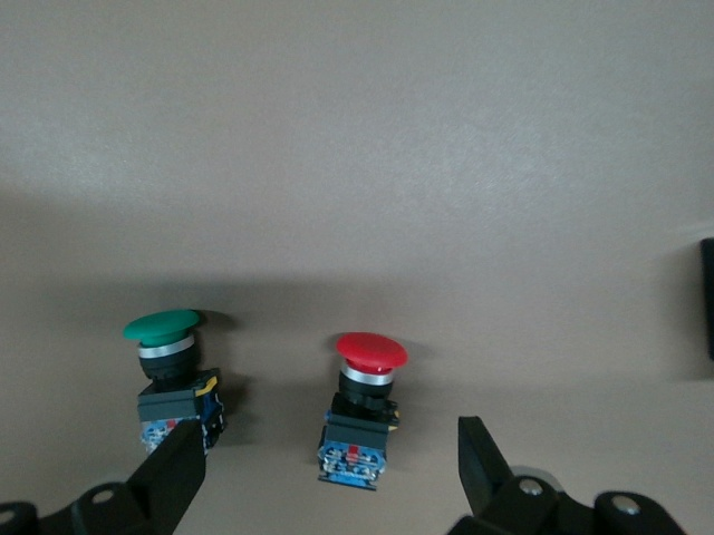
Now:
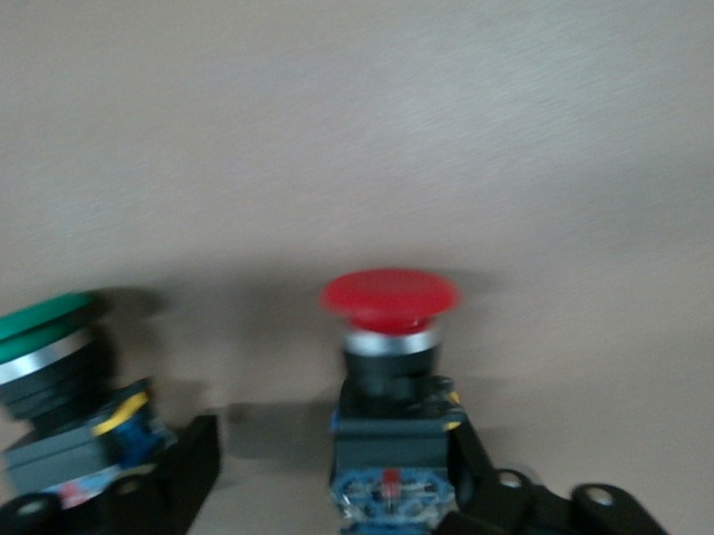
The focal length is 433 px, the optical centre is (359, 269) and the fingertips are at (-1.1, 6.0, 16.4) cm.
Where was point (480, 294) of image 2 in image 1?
[423, 358]
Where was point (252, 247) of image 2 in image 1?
[298, 304]
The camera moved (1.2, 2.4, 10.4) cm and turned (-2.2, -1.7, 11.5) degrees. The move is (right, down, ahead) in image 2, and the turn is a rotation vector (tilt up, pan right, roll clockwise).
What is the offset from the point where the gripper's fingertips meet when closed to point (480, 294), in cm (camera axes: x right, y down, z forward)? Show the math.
Same point in image 1: (423, 358)
Lens distortion: small
Corrected for the turn = (423, 358) rotated by (2.2, 1.7, -11.5) degrees = (450, 326)
Parallax in y = 326 - 294 = 32 px
Pixels from centre = 326 - 269 = 57 px
Depth = (focal length · move down - pixels from centre · move ahead) / parallax = (433 · 2.4 - 57 · 10.4) / 32 = (1039.2 - 592.8) / 32 = 446.4 / 32 = 13.9 cm
Right of the camera = (x - centre x) · depth / focal length = (480 - 359) · 13.9 / 433 = 3.9 cm
Down from the camera = (y - centre y) · depth / focal length = (294 - 269) · 13.9 / 433 = 0.8 cm
From the fingertips = (right, down, depth) - fingertips = (3.9, 0.8, 13.9) - (-1.1, 6.0, 16.4) = (5.0, -5.2, -2.5) cm
Would closing now pinch that exact spot? no
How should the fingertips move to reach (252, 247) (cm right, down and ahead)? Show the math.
Same point in image 1: (298, 304)
Lens distortion: small
Corrected for the turn = (298, 304) rotated by (2.2, 1.7, -11.5) degrees = (318, 297)
Parallax in x = 318 - 252 = 66 px
Pixels from centre = 318 - 359 = -41 px
Depth = (focal length · move right - pixels from centre · move ahead) / parallax = (433 · 1.2 - (-41) · 10.4) / 66 = (519.6 - (-426.4)) / 66 = 946 / 66 = 14.3 cm
Right of the camera = (x - centre x) · depth / focal length = (252 - 359) · 14.3 / 433 = -3.5 cm
Down from the camera = (y - centre y) · depth / focal length = (247 - 269) · 14.3 / 433 = -0.7 cm
From the fingertips = (right, down, depth) - fingertips = (-3.5, -0.7, 14.3) - (-1.1, 6.0, 16.4) = (-2.4, -6.7, -2.1) cm
Would closing now pinch that exact spot? no
